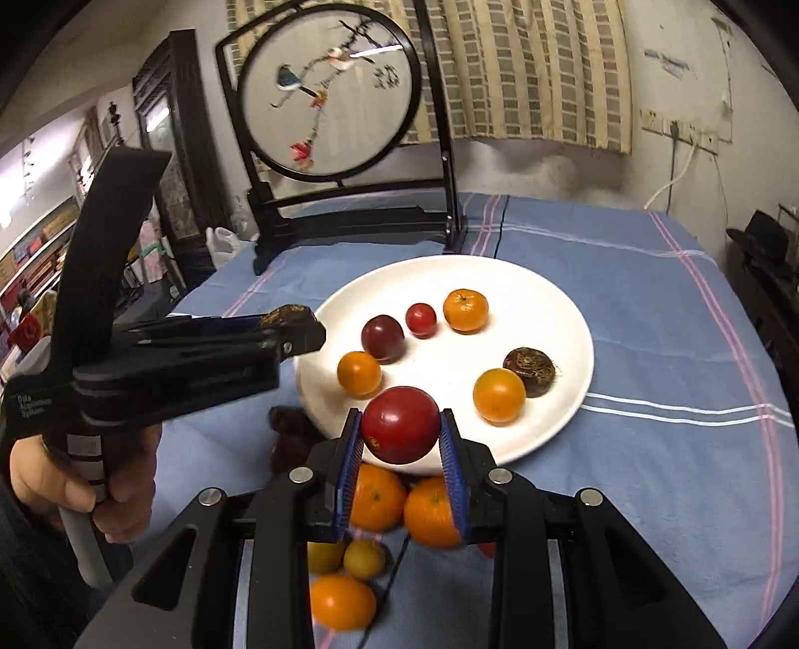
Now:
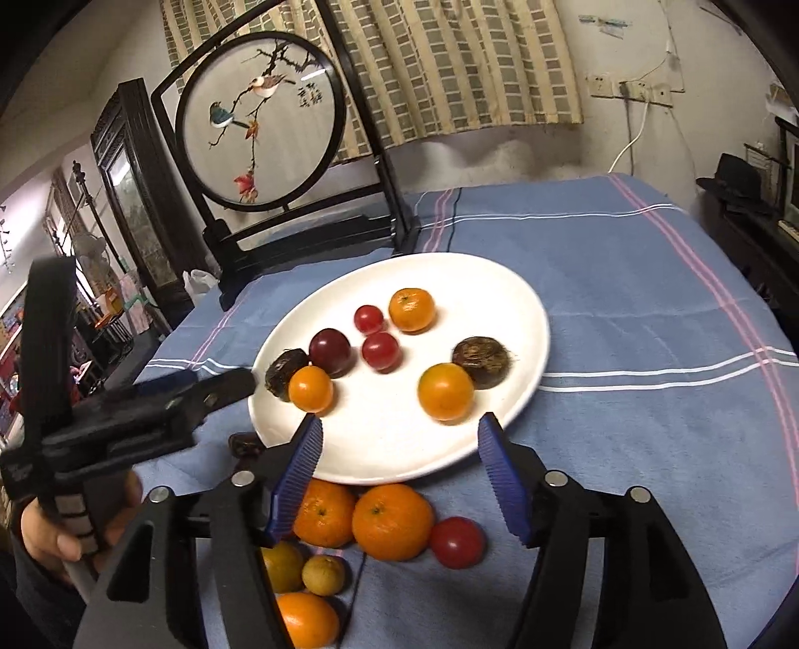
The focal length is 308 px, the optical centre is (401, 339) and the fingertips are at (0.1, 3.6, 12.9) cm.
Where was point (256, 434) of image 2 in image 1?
[303, 411]
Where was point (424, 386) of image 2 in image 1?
[482, 387]
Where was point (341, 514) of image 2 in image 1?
[395, 500]
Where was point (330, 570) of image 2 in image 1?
[373, 555]
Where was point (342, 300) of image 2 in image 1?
[394, 287]
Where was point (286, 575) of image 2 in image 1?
[325, 556]
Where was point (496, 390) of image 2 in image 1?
[541, 400]
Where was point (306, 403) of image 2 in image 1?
[357, 386]
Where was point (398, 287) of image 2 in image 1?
[455, 286]
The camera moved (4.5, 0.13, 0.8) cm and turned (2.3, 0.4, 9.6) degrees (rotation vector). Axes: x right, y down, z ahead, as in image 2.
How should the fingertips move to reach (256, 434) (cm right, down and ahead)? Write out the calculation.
Match in image 1: (303, 411)
Lens distortion: too large to triangulate
Depth ~ 21.5 cm
Right of the camera ~ -11.4 cm
Down from the camera ~ 7.4 cm
Offset = (right, down, depth) - fingertips = (-11.4, 7.4, 21.5) - (0.1, 3.6, 12.9) = (-11.5, 3.8, 8.6) cm
Would the fingertips close on that exact spot? no
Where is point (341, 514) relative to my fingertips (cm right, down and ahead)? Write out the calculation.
Match in image 1: (395, 500)
Lens distortion: too large to triangulate
Depth ~ 15.1 cm
Right of the camera ~ -3.4 cm
Down from the camera ~ 9.8 cm
Offset = (right, down, depth) - fingertips = (-3.4, 9.8, 15.1) - (0.1, 3.6, 12.9) = (-3.5, 6.2, 2.2) cm
Would the fingertips close on that exact spot? no
